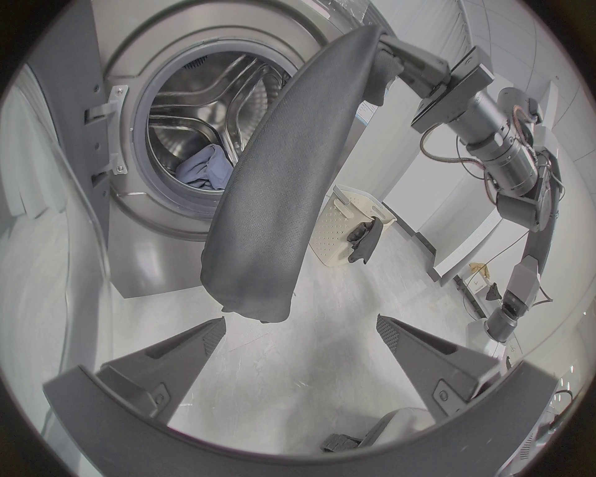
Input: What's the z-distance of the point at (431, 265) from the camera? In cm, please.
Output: Around 151.7 cm
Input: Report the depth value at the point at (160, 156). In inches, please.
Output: Around 14.9 in
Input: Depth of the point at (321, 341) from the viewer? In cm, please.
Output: Around 51.9 cm
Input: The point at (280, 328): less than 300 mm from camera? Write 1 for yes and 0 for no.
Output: 0
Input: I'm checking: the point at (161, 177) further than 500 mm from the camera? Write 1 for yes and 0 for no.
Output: 0
